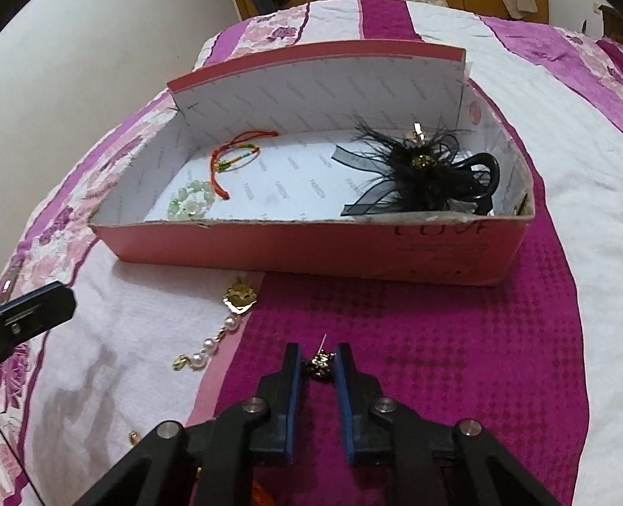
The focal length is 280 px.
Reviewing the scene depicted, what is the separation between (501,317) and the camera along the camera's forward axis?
0.353ft

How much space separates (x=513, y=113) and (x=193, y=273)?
0.341m

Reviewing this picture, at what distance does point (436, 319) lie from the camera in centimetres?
11.6

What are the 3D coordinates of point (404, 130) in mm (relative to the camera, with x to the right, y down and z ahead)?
(81, -110, 224)

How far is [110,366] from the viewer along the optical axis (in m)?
0.134

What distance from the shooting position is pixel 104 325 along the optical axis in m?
0.154

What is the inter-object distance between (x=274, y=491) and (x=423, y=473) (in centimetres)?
7.3

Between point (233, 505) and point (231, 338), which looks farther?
point (231, 338)

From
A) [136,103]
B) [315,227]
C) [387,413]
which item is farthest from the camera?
[136,103]

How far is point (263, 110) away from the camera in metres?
0.240

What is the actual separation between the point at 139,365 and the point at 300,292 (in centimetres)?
10.4

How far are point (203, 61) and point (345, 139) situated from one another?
1.012 meters

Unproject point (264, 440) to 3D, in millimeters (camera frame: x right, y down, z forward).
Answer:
(-12, 46, 59)

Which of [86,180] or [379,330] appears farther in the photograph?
[86,180]

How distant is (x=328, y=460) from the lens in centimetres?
8.7

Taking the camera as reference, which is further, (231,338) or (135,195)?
(135,195)

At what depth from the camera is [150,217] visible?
215 millimetres

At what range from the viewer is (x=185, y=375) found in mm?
122

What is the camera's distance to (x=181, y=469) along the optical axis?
0.157 feet

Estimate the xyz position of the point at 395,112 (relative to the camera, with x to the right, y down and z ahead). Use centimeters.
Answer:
(7.1, -12.2, 21.4)

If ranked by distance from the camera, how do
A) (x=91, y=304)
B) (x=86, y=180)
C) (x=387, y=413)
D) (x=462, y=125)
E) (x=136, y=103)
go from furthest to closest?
(x=136, y=103) > (x=86, y=180) > (x=462, y=125) > (x=91, y=304) > (x=387, y=413)

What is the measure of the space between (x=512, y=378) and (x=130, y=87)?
2137 millimetres

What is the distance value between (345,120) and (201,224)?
6.81 inches
